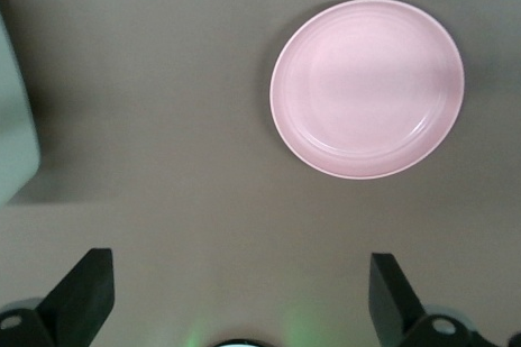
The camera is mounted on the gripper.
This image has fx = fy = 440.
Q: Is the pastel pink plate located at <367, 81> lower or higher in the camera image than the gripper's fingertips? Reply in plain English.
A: The pastel pink plate located at <367, 81> is higher in the camera image.
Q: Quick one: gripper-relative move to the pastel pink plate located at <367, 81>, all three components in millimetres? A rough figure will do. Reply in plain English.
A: 115 millimeters right, 68 millimeters up and 310 millimeters forward to reach the pastel pink plate located at <367, 81>.
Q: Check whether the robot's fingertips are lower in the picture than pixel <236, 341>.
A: No.
